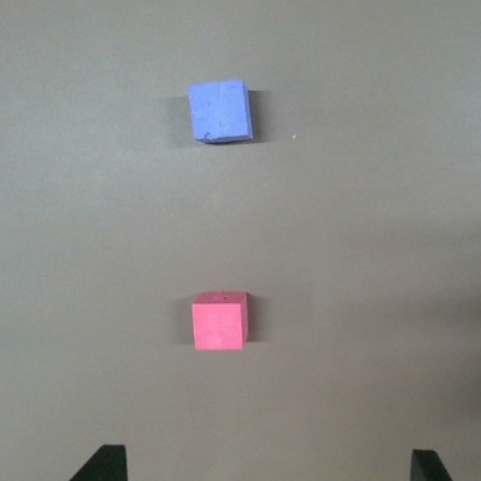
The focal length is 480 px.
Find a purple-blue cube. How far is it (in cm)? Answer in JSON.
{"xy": [221, 112], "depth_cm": 53.3}
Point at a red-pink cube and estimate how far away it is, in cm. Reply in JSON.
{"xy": [221, 320], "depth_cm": 58.8}
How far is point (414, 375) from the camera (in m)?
0.67
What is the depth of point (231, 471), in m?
0.70
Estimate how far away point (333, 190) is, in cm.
60.9
